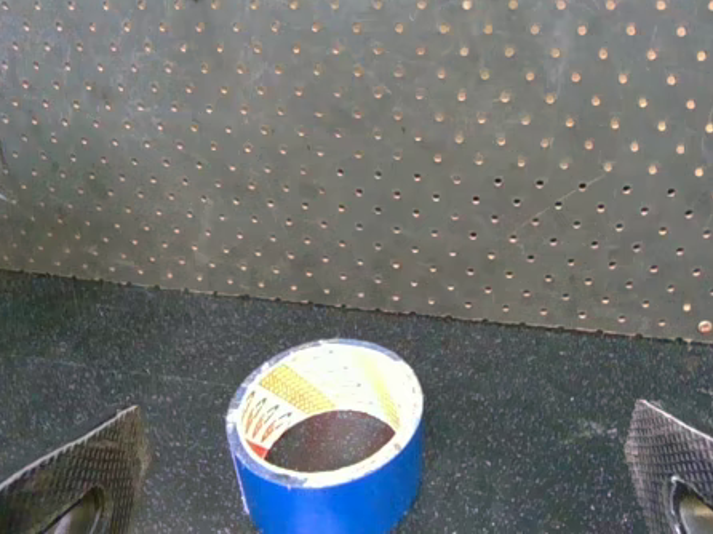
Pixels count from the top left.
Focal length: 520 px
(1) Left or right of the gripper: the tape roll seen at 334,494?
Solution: left
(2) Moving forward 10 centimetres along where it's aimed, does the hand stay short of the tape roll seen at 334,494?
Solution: no
